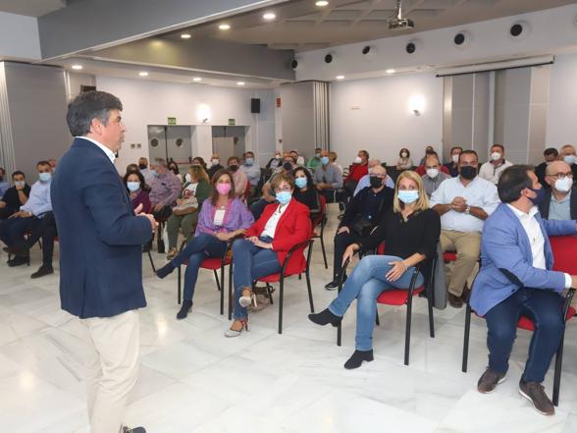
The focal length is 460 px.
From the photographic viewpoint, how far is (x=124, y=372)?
1997 mm

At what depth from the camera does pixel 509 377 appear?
299 centimetres

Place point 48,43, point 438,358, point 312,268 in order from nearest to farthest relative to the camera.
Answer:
point 438,358, point 312,268, point 48,43

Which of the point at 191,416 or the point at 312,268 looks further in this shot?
the point at 312,268

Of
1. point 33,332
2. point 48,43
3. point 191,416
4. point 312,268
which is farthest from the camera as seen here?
point 48,43

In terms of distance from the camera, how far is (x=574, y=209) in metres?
3.83

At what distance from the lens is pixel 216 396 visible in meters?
2.86

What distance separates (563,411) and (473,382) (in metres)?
0.50

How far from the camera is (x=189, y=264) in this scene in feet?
13.5

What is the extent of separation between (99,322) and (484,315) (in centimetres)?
218

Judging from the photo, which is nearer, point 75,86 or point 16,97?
point 16,97

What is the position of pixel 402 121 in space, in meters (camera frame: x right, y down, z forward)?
(2.86, -2.38, 11.68)

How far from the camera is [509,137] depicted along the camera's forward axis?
9.93 meters

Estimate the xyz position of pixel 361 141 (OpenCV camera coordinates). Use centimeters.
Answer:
(194, -198, 1236)

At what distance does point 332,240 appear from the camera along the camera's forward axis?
7178mm

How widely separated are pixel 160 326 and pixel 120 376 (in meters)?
2.04

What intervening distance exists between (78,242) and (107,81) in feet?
31.5

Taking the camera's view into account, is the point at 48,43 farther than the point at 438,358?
Yes

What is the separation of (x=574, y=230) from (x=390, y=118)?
30.0 ft

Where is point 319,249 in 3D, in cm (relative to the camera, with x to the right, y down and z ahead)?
(44, 48, 665)

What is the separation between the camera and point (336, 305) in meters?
3.29

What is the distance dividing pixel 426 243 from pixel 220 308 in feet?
6.62

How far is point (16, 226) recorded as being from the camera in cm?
597
